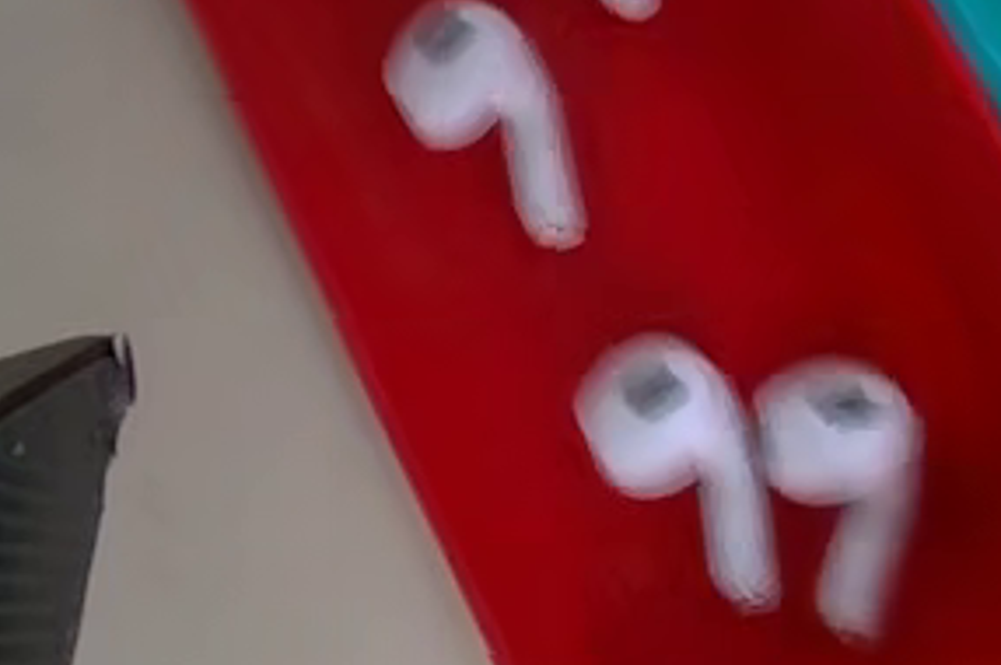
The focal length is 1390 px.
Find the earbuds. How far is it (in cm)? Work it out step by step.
Pixel: (659, 421)
Endpoints: (600, 362), (773, 535)
Apparent span = √((773 − 600)² + (535 − 362)²) = 245 px
True span ≈ 3.1 cm
Depth = focal length × true span ÷ apparent span = 1390 × 3.1 ÷ 245 = 17.6 cm
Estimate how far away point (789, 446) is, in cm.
17.4
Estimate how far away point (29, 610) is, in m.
0.08
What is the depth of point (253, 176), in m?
0.19
